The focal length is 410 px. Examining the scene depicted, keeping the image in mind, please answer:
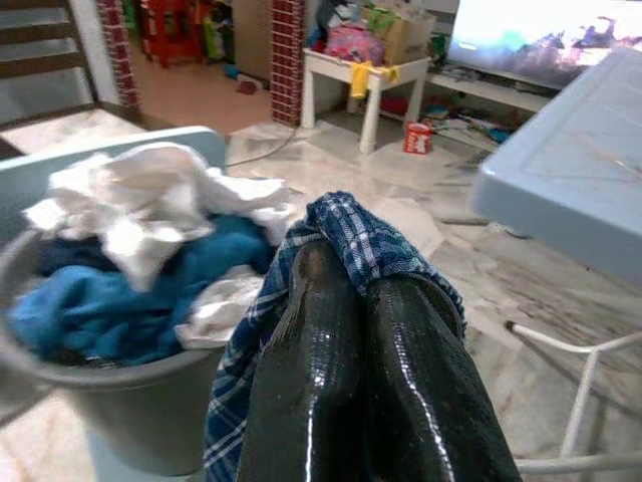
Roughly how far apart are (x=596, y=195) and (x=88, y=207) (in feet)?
1.527

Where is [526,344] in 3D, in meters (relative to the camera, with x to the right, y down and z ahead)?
(0.584, 0.302, 1.156)

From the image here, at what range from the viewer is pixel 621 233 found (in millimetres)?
313

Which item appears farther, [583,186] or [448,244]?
[448,244]

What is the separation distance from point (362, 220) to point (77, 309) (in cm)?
33.7

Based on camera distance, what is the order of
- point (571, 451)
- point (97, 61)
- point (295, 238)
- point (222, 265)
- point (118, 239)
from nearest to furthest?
1. point (295, 238)
2. point (118, 239)
3. point (222, 265)
4. point (571, 451)
5. point (97, 61)

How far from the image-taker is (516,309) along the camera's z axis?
126.5 cm

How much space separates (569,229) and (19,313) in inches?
18.81

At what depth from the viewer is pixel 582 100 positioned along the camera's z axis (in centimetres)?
54.5

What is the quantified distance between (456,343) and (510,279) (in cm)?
145.5

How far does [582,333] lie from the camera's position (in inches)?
47.40

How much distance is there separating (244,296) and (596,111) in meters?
0.488

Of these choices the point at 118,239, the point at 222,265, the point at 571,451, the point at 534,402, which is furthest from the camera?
the point at 534,402

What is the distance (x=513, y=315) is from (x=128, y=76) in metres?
1.503

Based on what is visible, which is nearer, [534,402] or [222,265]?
[222,265]

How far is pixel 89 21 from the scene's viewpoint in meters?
1.281

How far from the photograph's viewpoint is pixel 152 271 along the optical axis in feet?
1.176

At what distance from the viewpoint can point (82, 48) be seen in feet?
4.023

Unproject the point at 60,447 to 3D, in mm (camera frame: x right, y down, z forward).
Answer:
(-559, 448, 880)

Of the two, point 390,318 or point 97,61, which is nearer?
point 390,318

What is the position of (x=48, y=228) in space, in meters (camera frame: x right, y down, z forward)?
(-0.276, -0.011, 0.414)

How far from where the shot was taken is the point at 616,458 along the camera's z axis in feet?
2.254

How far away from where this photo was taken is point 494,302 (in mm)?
1283
